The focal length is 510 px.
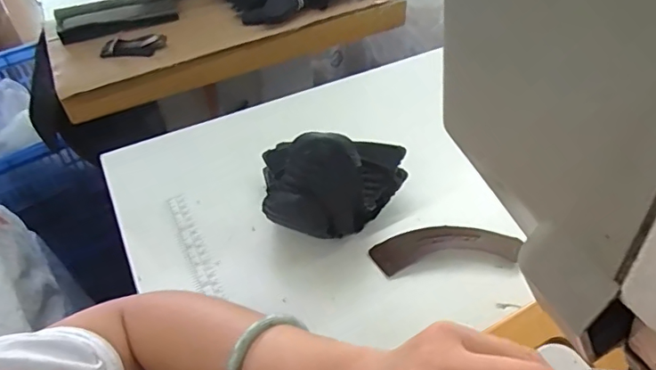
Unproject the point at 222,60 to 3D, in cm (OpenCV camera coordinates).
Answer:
(-15.4, -18.1, 73.5)

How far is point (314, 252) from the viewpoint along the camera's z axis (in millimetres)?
485

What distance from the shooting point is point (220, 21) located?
768mm

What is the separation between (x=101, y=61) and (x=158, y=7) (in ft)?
0.508

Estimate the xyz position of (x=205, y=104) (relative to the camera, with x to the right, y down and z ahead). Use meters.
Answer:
(-0.213, -0.139, 0.878)

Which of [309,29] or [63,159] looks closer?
[309,29]

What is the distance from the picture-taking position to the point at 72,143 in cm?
82.8

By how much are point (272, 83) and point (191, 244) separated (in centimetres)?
46.1

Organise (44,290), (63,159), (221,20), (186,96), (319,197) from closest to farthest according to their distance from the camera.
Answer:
(319,197), (44,290), (221,20), (186,96), (63,159)

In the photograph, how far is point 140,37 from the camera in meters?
0.747

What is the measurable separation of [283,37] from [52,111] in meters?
0.372

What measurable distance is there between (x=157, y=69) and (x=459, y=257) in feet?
1.589

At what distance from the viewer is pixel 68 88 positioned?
2.186 feet

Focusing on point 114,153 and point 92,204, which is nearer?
point 114,153

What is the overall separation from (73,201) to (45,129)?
7.91 inches

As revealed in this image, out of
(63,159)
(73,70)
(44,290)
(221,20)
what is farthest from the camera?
(63,159)

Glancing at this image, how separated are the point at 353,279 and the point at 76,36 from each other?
589 millimetres

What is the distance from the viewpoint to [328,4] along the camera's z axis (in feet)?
2.619

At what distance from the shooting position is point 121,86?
2.262 ft

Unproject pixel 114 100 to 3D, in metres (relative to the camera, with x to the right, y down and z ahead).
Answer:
(-0.296, -0.117, 0.703)

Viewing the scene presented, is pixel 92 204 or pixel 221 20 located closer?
pixel 221 20

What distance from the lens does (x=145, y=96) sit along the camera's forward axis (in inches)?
28.47

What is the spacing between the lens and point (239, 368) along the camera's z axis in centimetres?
29.3
